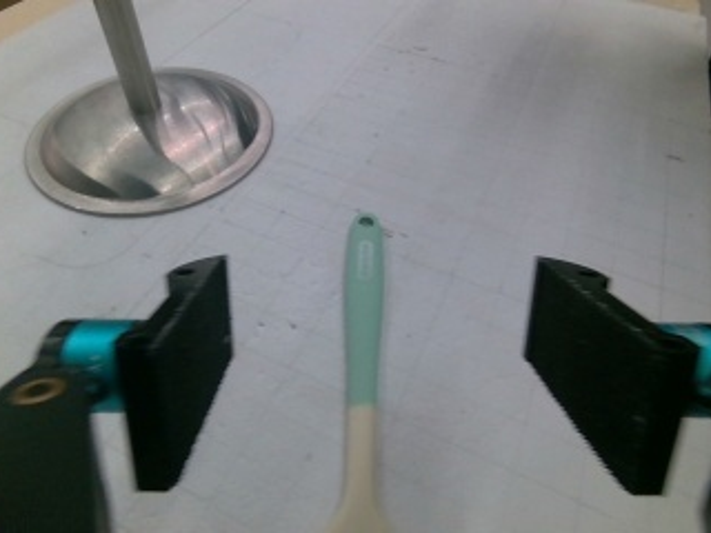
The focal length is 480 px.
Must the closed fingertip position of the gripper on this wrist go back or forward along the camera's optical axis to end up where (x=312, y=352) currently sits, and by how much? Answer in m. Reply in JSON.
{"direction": "forward", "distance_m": 0.096}

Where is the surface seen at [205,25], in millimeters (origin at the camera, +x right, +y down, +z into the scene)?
(-124, -199, 391)

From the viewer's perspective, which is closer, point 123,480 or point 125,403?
point 125,403

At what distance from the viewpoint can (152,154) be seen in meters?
0.277

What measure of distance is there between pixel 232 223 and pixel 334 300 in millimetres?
73

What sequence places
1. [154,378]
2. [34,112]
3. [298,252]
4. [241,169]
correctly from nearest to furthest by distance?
[154,378]
[298,252]
[241,169]
[34,112]

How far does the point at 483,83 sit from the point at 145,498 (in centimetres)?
33.3

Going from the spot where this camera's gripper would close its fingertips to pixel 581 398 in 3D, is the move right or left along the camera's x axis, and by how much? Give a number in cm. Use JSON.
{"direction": "right", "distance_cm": 3.7}

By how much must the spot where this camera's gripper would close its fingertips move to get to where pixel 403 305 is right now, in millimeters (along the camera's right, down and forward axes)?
(18, 11, 114)

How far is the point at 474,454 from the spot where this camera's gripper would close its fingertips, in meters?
0.105

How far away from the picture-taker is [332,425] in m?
0.190

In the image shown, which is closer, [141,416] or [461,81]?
[141,416]

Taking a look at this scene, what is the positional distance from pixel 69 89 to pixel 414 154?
0.242 metres

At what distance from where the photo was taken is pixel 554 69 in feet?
1.228

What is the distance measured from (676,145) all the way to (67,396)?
370mm

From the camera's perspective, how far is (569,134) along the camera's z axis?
32.1 cm

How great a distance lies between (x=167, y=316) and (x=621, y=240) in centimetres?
25.5

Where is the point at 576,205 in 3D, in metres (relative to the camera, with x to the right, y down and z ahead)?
(0.125, -0.035, 0.279)

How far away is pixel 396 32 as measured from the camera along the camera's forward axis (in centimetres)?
39.9

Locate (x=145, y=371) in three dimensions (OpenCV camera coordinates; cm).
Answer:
(-3.0, 1.5, 6.8)

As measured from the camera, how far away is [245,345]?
20.9 cm

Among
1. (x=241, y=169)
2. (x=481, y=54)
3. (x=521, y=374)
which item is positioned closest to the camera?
(x=521, y=374)

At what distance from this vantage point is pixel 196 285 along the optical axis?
3.38 inches

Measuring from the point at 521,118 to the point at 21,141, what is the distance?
322mm

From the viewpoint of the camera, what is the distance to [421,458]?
0.184 metres

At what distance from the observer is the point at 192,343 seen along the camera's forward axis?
0.262 feet

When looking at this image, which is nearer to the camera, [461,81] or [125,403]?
[125,403]
